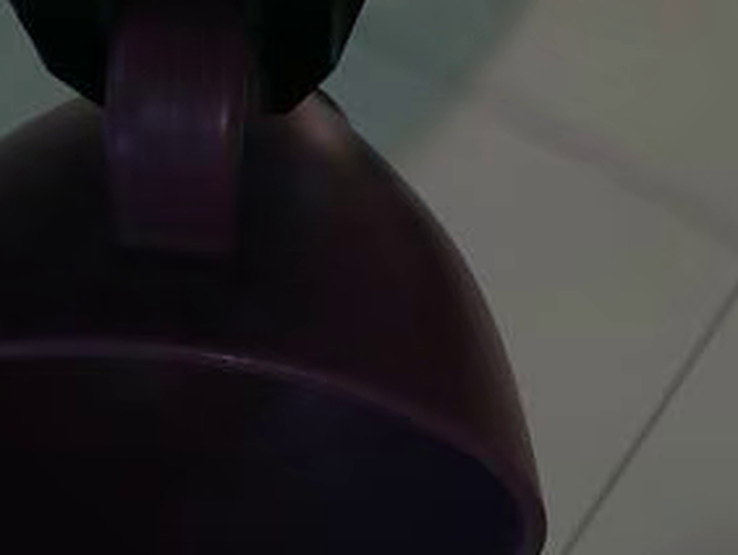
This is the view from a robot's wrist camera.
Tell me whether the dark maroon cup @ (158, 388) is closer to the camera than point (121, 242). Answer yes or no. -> No
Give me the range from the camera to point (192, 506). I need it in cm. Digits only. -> 16.4
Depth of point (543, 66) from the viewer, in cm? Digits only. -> 68.3
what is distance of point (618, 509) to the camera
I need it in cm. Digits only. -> 81.4
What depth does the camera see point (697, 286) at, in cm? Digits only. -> 76.8
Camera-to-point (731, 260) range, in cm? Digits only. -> 76.7
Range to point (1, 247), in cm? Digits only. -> 9.9
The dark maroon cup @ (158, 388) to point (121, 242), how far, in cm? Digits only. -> 7.7
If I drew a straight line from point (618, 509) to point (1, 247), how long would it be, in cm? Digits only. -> 76.8
